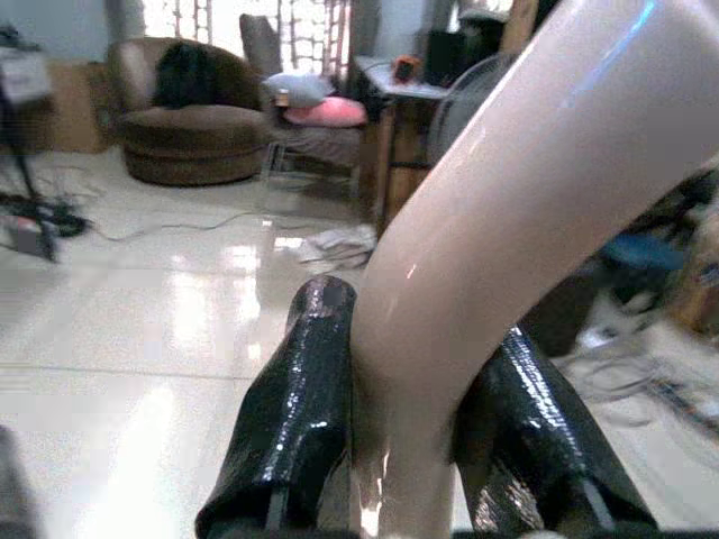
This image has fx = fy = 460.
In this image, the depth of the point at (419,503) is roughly 8.0 centimeters.
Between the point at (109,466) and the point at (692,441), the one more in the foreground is the point at (109,466).
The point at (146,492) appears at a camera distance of 83.8 centimeters.
